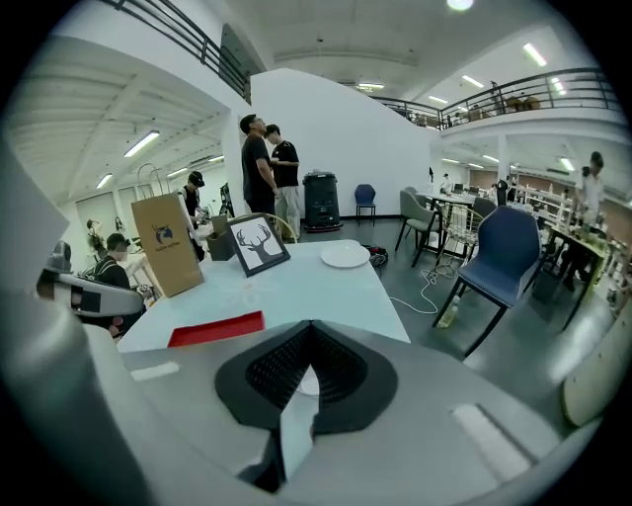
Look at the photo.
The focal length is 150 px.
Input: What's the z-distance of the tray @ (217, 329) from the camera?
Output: 237 mm
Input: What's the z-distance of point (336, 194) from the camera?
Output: 2486 mm
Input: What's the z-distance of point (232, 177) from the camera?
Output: 2231 mm
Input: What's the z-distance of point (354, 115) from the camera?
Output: 2363 mm
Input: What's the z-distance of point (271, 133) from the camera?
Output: 1642 mm
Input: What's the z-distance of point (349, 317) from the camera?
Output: 254 mm
